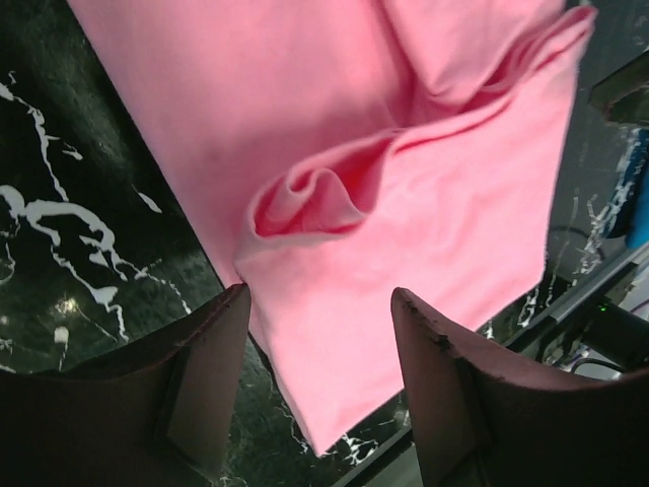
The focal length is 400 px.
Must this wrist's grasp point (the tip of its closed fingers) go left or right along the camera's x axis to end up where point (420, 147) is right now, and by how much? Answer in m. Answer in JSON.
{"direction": "right", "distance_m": 0.044}

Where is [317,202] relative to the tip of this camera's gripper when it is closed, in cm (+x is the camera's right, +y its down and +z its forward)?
(-0.1, -3.7, 0.8)

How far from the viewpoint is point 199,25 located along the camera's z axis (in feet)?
0.390

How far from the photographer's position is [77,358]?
15.2 centimetres

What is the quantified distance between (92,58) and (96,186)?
0.128 ft

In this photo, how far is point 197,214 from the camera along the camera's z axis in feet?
0.476

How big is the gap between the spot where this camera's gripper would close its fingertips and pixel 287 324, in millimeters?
38

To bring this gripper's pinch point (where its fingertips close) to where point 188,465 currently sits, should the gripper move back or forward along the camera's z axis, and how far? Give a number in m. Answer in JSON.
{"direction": "back", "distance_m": 0.062}

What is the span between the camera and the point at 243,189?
0.150 m

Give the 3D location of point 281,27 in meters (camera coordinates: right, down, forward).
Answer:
(-0.015, -0.073, 0.131)

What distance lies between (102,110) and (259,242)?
0.065 metres

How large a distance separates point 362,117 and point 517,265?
0.197 meters

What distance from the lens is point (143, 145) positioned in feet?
0.433

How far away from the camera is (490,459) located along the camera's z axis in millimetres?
66

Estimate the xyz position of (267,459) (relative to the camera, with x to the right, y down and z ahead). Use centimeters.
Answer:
(-3.8, 13.7, 25.5)

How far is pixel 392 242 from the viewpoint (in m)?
0.198

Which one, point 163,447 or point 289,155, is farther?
point 289,155

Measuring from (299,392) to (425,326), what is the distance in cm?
12.7

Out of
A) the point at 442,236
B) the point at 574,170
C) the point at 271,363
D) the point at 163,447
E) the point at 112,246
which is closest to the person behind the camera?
the point at 163,447

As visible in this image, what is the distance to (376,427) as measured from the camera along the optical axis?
322mm

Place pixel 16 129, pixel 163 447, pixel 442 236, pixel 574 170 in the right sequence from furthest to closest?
pixel 574 170 → pixel 442 236 → pixel 16 129 → pixel 163 447

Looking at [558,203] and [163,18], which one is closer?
[163,18]

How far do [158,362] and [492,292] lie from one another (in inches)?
10.50

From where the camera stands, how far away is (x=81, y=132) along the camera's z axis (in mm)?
120

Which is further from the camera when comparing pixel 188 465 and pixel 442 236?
pixel 442 236

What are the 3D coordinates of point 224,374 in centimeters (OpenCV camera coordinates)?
(-3.0, 3.8, 11.6)
